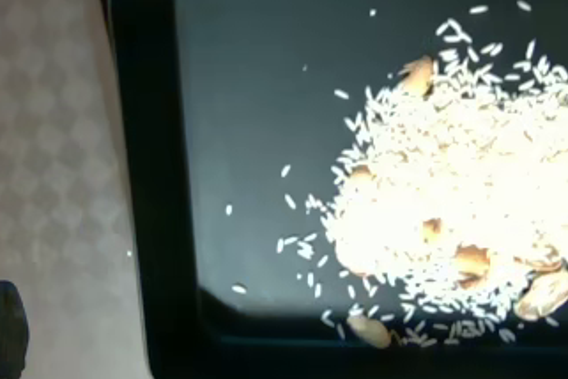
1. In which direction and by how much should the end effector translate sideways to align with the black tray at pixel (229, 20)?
0.030 m to the left, more or less.
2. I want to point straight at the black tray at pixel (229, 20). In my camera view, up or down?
Needs to go up.
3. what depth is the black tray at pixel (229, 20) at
The black tray at pixel (229, 20) sits about 0.233 m away.
